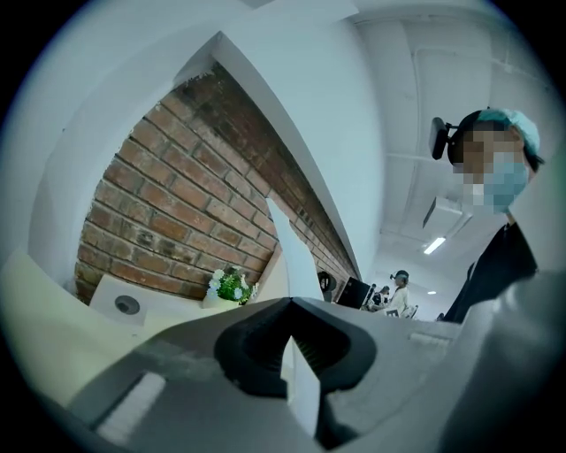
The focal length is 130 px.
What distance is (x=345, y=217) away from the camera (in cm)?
81.5

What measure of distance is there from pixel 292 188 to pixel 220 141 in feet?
1.201

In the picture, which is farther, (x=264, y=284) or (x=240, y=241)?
(x=264, y=284)

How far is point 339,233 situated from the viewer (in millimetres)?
1025

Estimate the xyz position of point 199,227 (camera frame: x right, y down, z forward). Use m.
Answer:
(-0.268, -0.006, 0.371)

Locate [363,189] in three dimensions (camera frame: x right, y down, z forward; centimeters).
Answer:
(63.4, -32.8, 98.3)

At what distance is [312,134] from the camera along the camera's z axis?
15.84 inches

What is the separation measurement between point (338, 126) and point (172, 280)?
34.64 inches

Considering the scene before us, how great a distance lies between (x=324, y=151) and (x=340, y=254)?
1192 mm

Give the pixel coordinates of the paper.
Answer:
(301,390)

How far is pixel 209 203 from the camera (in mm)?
376

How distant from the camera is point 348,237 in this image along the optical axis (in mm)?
992

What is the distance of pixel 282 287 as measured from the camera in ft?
2.079

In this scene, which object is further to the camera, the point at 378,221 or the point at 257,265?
the point at 378,221

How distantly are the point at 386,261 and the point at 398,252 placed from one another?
64.9 cm

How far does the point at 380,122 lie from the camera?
3.382 ft

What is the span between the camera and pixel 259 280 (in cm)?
58.5

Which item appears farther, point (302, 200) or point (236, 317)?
point (302, 200)
